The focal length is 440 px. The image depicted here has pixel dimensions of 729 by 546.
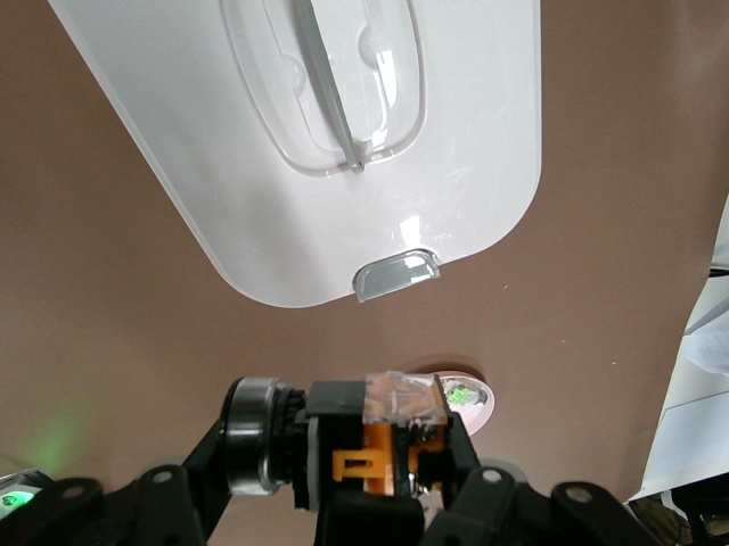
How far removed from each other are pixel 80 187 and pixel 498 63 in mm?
372

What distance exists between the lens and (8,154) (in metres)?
0.37

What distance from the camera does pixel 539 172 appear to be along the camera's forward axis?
30.0 cm

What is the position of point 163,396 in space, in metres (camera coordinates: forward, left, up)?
(0.584, 0.272, -0.158)

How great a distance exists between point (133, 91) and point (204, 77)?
37mm

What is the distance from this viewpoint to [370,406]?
0.13 m

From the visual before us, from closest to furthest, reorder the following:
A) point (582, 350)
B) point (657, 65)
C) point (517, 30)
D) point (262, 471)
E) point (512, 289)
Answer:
point (262, 471) < point (517, 30) < point (657, 65) < point (512, 289) < point (582, 350)

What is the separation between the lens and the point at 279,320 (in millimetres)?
539

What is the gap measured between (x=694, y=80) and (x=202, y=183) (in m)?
0.49

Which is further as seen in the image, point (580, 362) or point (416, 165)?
point (580, 362)

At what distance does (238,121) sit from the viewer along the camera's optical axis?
247 millimetres

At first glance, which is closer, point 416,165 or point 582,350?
point 416,165

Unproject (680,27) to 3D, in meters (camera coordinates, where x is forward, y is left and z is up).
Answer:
(0.409, -0.292, 0.234)

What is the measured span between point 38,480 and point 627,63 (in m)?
0.92

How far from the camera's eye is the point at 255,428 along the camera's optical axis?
12.3cm

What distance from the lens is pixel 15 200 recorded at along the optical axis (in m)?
0.40

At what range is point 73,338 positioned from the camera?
50.2 centimetres

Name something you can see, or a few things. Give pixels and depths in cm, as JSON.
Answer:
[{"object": "orange switch", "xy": [382, 461], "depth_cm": 11.8}]
